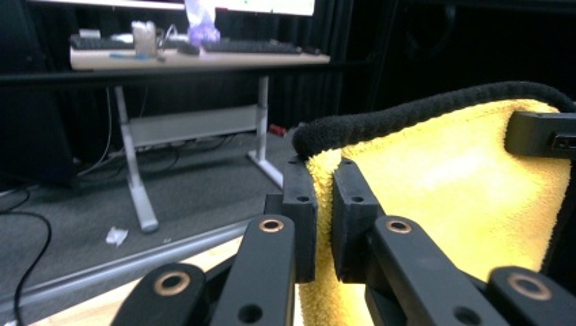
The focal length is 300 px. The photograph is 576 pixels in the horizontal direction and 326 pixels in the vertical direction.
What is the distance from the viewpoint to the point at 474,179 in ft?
0.52

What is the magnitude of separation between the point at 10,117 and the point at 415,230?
1.57 metres

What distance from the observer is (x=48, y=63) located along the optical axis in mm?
1091

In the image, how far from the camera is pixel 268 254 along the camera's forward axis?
2.41 inches

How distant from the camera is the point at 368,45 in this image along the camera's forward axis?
132.0 cm

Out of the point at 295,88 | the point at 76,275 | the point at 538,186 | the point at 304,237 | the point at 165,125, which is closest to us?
the point at 304,237

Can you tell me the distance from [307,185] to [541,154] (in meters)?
0.15

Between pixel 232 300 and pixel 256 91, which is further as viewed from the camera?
pixel 256 91

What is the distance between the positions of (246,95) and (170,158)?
0.63 metres

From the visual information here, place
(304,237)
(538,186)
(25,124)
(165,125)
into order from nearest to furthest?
(304,237), (538,186), (25,124), (165,125)

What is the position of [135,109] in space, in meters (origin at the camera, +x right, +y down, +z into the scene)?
(-0.831, -0.293, 1.592)

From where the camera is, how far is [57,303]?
959mm

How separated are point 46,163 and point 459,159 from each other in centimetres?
155.6

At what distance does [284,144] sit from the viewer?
218.7 centimetres

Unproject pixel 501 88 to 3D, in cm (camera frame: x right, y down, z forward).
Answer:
(11.5, -4.0, 15.7)

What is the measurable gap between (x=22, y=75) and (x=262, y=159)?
126.0cm

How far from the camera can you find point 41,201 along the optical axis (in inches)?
54.91

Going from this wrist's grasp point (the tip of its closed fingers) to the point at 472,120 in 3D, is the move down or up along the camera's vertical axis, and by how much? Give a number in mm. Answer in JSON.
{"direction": "up", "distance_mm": 30}

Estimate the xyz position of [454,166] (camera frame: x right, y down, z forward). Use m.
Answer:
(0.086, 0.002, 0.151)

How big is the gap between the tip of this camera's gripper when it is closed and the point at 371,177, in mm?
27

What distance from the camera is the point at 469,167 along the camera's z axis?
156 mm

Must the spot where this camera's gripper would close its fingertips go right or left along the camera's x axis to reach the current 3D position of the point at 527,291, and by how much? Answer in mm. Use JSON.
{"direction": "right", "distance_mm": 33}

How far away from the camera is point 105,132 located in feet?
5.34

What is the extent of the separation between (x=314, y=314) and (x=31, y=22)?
139.7cm

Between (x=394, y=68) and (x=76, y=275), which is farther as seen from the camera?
(x=394, y=68)

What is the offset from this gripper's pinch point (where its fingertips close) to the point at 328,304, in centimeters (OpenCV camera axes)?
(0.3, 3.6, -2.3)

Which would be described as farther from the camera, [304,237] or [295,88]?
[295,88]
